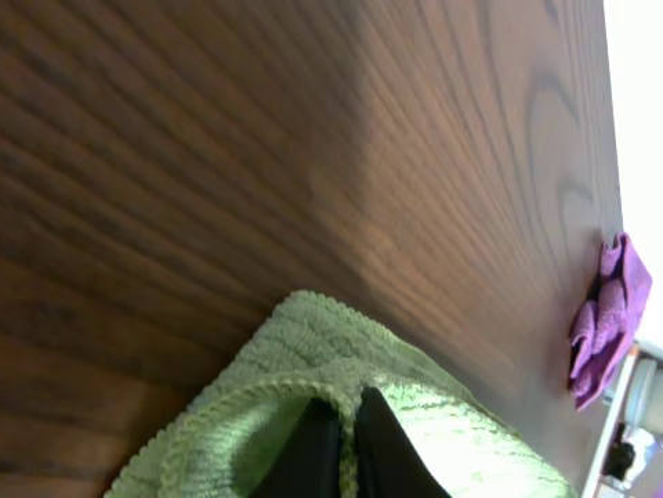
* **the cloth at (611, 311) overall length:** 18.8 centimeters.
